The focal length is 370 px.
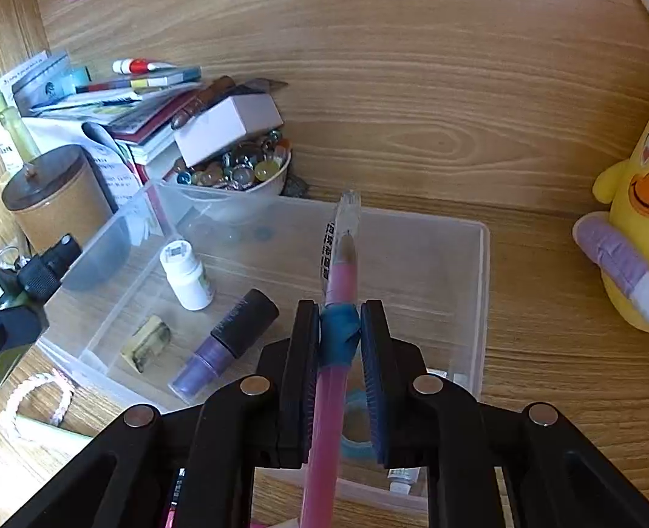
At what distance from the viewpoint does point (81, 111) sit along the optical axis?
256 mm

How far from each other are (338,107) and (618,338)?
0.994 feet

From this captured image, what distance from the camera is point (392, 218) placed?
224 mm

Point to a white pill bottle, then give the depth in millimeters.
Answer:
(187, 274), 255 millimeters

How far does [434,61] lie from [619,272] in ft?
0.68

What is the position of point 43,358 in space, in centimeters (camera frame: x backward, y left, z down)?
(-25.4, 24.5, 9.1)

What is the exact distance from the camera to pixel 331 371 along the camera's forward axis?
11.3cm

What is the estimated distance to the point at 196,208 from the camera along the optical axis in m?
0.29

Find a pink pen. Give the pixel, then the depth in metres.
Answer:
(334, 370), 0.114 metres

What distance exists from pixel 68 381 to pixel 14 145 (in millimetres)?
222

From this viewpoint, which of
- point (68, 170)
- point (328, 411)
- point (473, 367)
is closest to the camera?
point (328, 411)

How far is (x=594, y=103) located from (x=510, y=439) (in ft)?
0.95

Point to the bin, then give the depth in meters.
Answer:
(482,304), 0.171 meters

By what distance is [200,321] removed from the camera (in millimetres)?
274

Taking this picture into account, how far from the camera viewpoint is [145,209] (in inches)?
10.84

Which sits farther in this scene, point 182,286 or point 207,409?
point 182,286

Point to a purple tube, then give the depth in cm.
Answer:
(227, 344), 22.7 cm

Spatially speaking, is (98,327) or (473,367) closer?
(473,367)

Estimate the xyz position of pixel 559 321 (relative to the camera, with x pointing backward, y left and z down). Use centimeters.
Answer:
(-23.3, -17.0, 4.6)

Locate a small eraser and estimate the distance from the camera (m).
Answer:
[148, 344], 0.235 m

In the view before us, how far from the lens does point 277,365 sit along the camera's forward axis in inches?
3.64

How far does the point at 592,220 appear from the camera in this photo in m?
0.21
